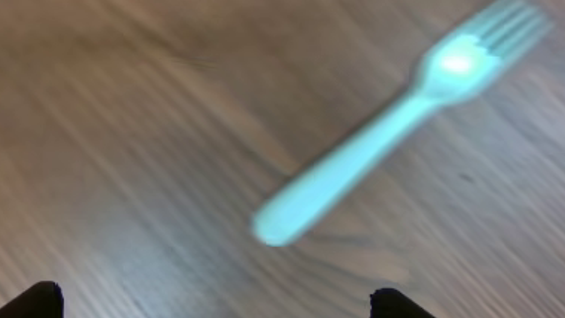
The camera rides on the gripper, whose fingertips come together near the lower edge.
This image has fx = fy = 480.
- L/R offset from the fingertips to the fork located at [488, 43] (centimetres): 12.2 right
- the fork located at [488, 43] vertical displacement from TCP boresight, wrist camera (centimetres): 1.4 up
